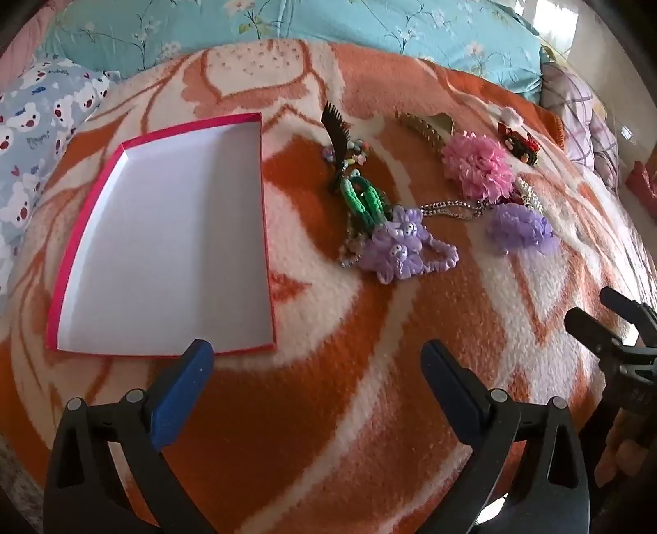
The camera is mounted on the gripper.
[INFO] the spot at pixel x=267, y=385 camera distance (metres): 0.156
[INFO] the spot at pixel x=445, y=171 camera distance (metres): 0.259
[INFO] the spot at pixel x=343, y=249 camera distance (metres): 0.223
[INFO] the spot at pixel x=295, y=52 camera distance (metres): 0.355
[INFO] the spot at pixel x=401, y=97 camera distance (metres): 0.357
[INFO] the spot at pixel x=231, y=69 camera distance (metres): 0.351
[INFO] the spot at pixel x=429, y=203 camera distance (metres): 0.243
